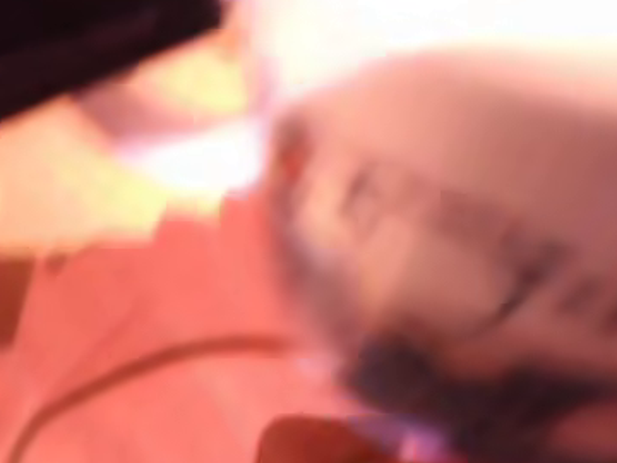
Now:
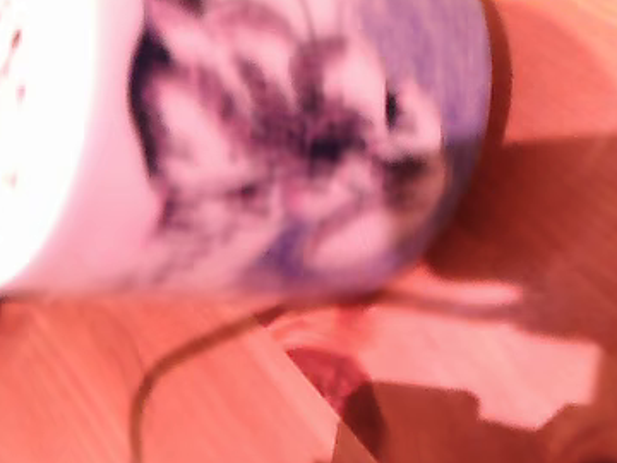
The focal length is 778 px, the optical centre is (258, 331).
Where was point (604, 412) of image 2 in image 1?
out of view
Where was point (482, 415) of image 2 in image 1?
out of view
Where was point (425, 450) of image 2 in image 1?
out of view
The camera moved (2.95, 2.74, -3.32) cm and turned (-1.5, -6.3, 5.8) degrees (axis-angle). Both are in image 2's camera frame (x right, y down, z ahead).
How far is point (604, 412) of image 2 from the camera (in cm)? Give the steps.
Same point in image 1: out of view, so can't triangulate
Depth ≈ 14.0 cm
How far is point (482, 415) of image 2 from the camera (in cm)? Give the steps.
Same point in image 1: out of view, so can't triangulate
Depth ≈ 15.2 cm
